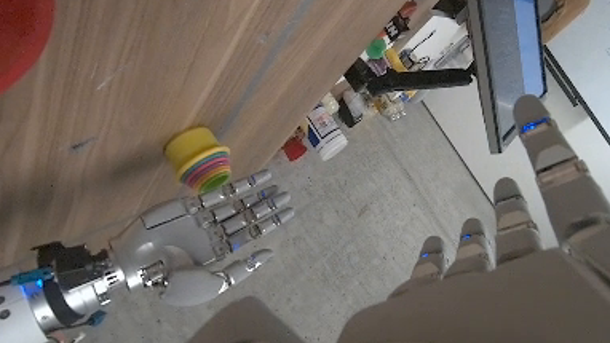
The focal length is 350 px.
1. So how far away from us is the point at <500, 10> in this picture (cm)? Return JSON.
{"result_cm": 73.4}
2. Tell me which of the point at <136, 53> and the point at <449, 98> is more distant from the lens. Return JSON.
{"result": "point at <449, 98>"}
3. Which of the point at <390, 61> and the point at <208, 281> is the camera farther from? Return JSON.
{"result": "point at <390, 61>"}
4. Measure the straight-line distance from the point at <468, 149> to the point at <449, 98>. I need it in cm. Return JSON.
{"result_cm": 34.4}
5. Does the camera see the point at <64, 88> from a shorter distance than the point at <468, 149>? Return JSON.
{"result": true}
